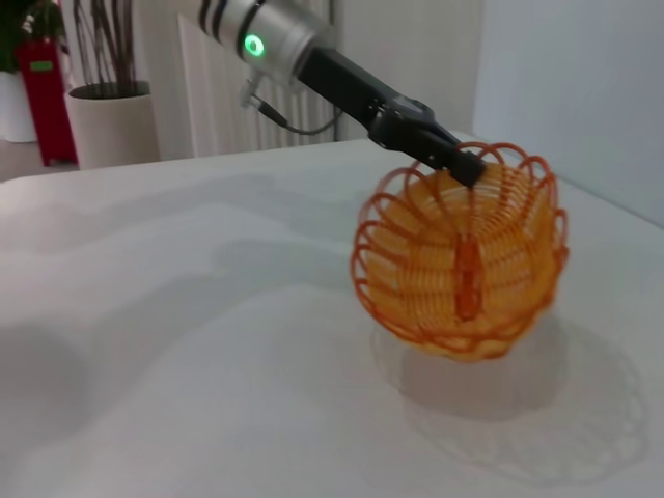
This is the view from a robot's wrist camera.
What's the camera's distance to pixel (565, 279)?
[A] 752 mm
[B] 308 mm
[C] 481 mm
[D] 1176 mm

[C]

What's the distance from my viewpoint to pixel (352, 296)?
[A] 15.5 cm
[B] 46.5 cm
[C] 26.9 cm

[B]

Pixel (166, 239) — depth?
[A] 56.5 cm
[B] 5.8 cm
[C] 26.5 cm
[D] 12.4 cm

[A]

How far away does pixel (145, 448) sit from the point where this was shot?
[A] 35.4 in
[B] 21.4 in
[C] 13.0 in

[C]

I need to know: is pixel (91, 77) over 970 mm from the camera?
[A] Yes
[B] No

[A]

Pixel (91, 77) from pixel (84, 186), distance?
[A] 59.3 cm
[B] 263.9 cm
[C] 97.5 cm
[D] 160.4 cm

[D]

